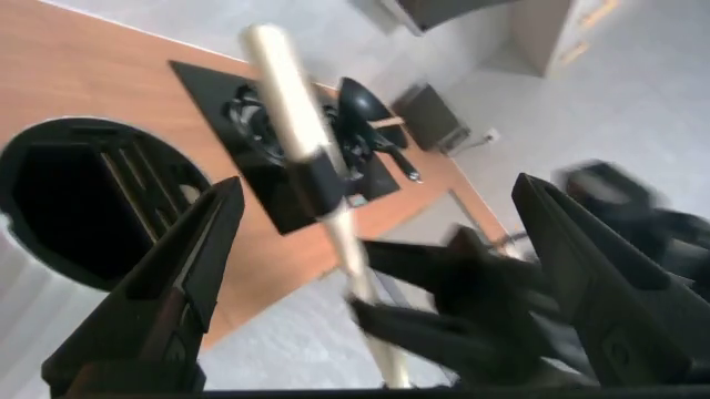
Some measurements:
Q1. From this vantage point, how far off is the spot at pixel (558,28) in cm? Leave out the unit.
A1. 141.1

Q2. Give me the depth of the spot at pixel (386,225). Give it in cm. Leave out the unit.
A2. 108.9

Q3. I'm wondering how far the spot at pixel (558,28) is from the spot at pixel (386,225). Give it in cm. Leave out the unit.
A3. 109.6

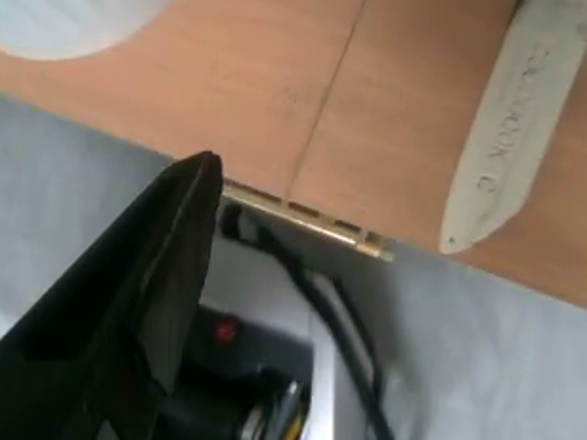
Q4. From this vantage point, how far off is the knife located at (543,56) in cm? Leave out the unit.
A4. 32.3

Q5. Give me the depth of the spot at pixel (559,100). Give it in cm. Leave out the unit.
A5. 32.3

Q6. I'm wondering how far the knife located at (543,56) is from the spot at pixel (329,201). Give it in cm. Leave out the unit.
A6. 14.4

